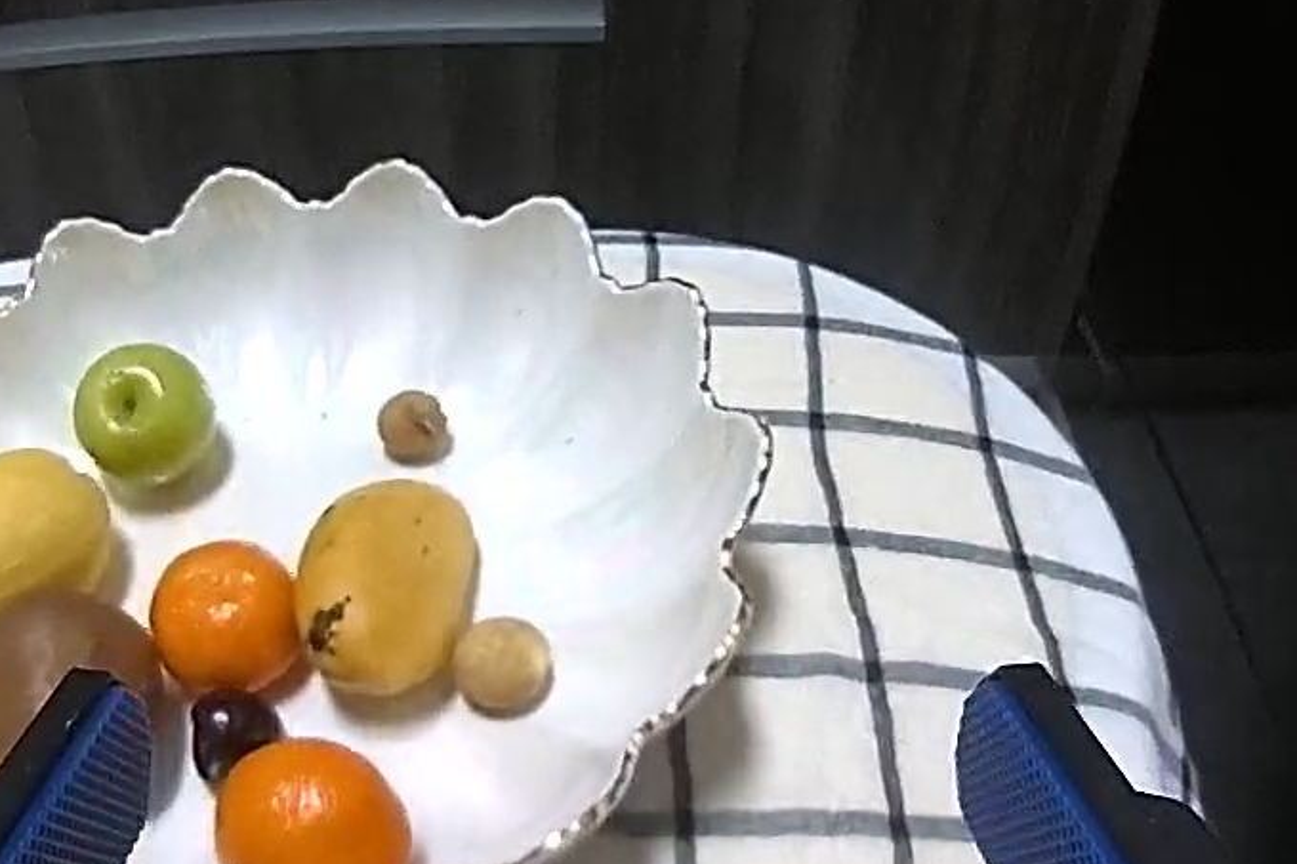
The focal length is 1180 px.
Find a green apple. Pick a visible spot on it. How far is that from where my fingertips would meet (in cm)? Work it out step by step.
Where the fingertips would meet: pixel (563, 679), depth: about 12.9 cm
Green apple: pixel (147, 414), depth: about 36.6 cm
Forward = object depth - fingertip depth = 36.6 - 12.9 = 23.7 cm
Right of the fingertips: about -13.2 cm
Down from the fingertips: about -1.7 cm
Total distance = sqrt(forward^2 + right^2 + down^2) = sqrt(23.7^2 + (-13.2)^2 + (-1.7)^2) = 27.2 cm
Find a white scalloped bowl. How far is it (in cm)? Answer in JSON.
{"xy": [603, 475], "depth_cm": 37.4}
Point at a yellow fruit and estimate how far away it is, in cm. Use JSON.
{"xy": [20, 527], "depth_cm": 31.8}
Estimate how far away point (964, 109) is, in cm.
85.3
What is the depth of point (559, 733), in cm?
31.4
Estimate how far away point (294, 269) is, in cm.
42.5
